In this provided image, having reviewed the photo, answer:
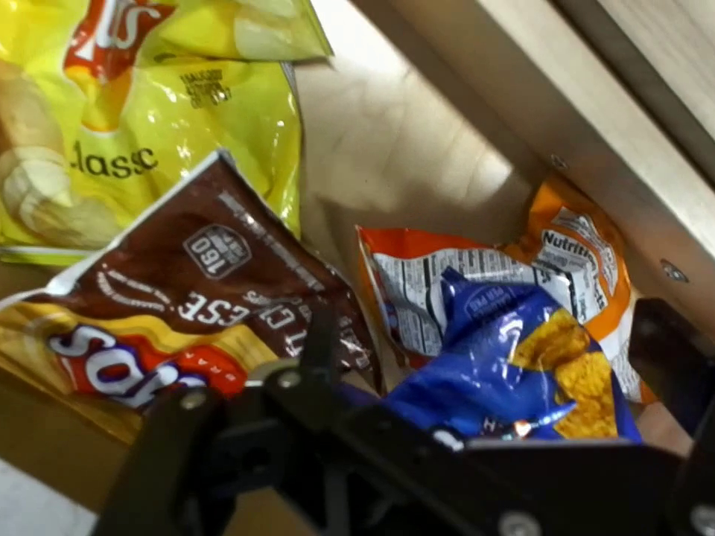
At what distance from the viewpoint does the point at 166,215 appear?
16.9cm

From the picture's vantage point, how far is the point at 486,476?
0.08 metres

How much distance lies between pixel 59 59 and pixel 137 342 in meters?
0.10

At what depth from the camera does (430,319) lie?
0.661 ft

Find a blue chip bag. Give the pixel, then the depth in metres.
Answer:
(453,357), 0.187 metres

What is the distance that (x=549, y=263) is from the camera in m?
0.20

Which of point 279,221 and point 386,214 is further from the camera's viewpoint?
point 386,214

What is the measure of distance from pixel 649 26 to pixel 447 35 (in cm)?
7.4

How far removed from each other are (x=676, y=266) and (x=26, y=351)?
0.24 m

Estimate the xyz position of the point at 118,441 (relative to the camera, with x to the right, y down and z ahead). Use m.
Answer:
(-0.110, 0.080, 0.258)

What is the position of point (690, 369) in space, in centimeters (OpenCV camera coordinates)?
(7.9, 2.4, 12.5)

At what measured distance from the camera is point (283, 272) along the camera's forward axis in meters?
0.19

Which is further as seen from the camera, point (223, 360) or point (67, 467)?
point (67, 467)

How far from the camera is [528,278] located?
0.630ft

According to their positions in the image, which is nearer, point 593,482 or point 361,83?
point 593,482

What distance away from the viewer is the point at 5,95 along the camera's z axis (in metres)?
0.17

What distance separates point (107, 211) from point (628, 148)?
0.16 m

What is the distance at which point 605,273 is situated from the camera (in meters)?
0.20

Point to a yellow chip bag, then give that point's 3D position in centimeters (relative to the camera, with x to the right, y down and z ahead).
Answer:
(200, 134), at (-5.4, -4.6, 19.1)
